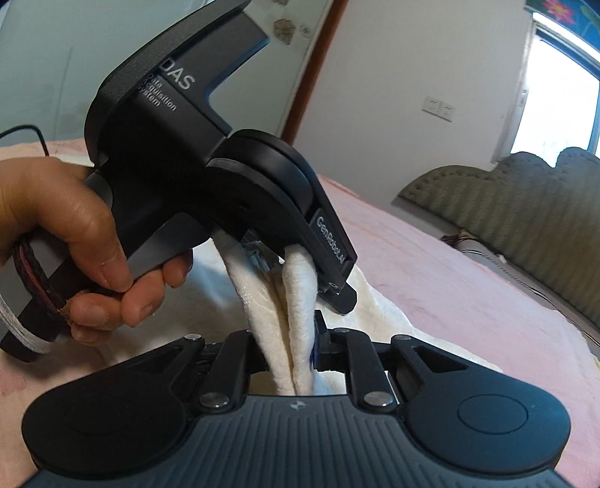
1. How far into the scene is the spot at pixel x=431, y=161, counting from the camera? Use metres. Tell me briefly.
Maybe 1.28 m.
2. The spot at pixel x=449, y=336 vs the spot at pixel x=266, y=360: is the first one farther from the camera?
Yes
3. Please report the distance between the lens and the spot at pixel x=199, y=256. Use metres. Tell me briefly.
Roughly 0.24 m.
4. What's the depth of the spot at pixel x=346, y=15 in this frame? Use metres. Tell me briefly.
That's 1.29 m.
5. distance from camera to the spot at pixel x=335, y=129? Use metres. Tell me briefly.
Maybe 1.51 m.
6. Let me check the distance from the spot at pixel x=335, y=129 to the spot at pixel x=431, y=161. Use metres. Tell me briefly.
Estimated: 0.57 m.
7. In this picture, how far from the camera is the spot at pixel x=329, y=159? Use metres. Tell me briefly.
1.57 m from the camera.
